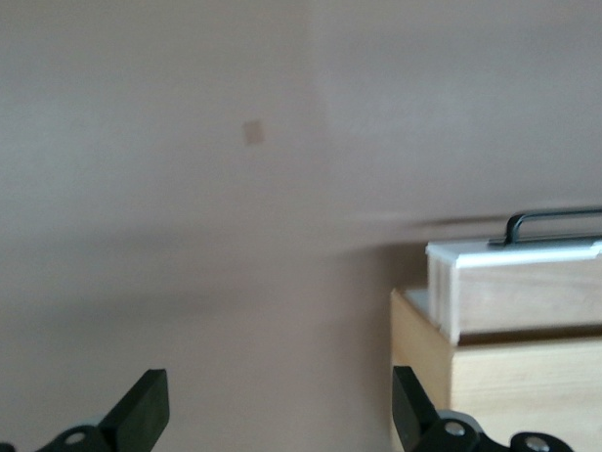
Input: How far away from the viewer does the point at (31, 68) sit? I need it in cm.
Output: 46.8 centimeters
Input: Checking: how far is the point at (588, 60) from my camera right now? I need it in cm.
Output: 50.9 centimeters
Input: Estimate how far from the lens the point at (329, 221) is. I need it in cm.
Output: 52.4 centimeters
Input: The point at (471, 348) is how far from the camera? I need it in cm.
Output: 34.9 centimeters
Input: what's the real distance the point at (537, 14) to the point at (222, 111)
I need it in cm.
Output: 43.0 centimeters
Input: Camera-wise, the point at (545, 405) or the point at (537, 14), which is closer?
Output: the point at (545, 405)
